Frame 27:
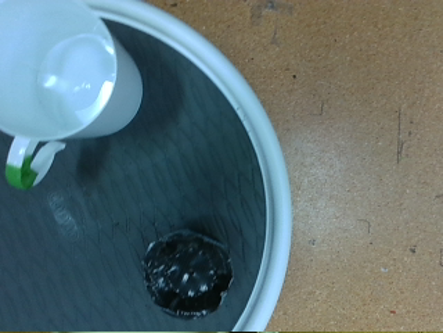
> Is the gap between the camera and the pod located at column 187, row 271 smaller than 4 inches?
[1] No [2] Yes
[1] No
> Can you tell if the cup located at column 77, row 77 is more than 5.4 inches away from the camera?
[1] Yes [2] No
[1] Yes
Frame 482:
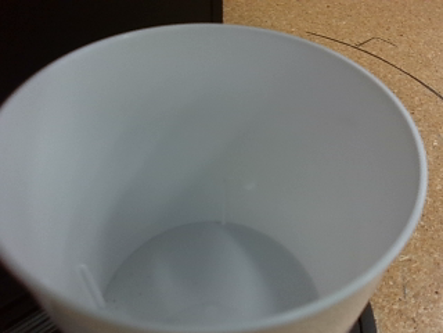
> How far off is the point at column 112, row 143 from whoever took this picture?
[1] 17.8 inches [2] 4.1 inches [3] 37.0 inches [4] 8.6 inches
[2] 4.1 inches
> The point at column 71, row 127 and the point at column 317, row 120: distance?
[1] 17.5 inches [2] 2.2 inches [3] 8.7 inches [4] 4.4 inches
[2] 2.2 inches
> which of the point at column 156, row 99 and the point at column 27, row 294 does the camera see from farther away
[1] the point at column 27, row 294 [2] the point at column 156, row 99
[1] the point at column 27, row 294
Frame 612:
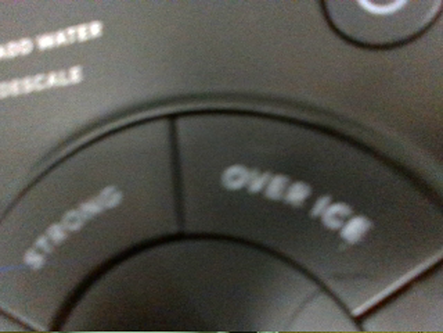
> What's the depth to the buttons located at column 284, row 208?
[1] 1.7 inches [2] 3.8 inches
[1] 1.7 inches
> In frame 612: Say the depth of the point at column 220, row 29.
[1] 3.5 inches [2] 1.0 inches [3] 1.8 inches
[3] 1.8 inches
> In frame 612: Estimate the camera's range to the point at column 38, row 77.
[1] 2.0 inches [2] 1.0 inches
[1] 2.0 inches
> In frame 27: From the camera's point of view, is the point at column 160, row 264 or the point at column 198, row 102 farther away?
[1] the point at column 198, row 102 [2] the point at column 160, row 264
[1] the point at column 198, row 102
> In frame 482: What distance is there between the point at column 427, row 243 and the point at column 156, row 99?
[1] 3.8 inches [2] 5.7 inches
[2] 5.7 inches
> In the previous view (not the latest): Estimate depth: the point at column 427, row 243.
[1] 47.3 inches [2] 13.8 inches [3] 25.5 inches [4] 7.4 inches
[4] 7.4 inches
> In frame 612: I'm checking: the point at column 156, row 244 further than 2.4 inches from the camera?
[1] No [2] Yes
[1] No
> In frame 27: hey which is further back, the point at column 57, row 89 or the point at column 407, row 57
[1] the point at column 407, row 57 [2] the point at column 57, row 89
[1] the point at column 407, row 57
